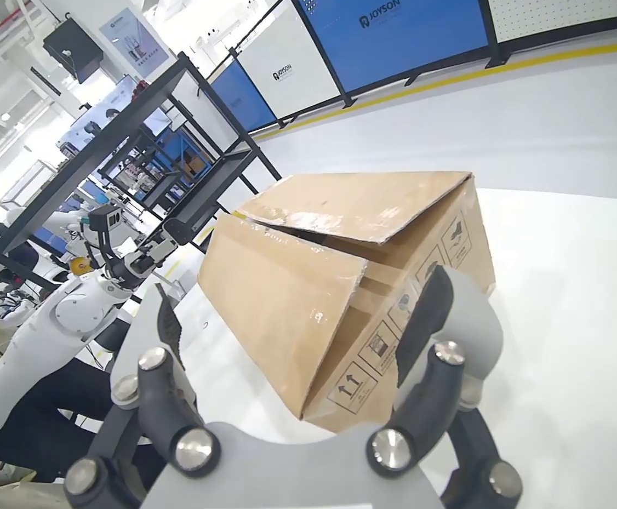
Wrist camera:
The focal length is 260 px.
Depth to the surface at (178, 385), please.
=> About 76 mm.
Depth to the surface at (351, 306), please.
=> About 211 mm.
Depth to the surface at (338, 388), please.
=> About 191 mm.
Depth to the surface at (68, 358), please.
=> About 483 mm.
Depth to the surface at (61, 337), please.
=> About 462 mm.
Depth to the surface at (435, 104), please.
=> About 1970 mm.
